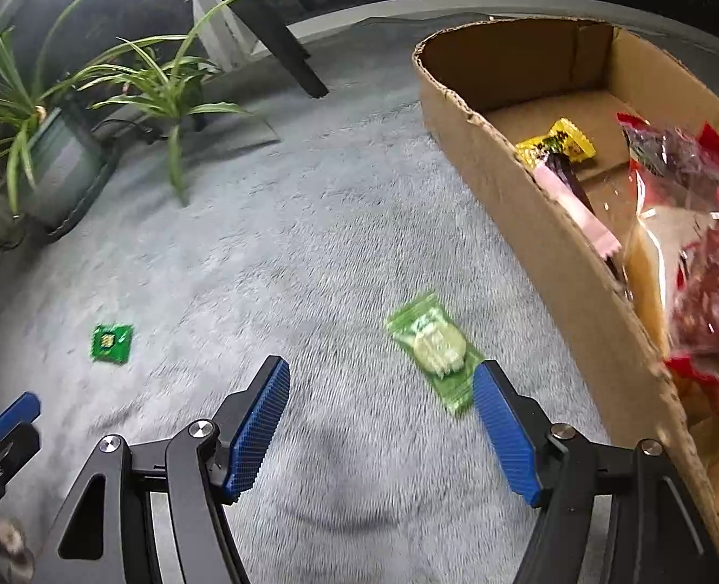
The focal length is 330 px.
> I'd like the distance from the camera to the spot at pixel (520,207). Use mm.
Roughly 103 mm
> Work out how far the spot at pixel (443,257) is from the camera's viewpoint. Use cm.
Roughly 15.1 cm
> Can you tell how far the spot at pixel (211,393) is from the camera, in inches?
Roughly 5.9 in
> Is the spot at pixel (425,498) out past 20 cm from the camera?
No
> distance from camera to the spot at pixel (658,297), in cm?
Roughly 7.8 cm
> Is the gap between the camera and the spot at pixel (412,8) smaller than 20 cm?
No
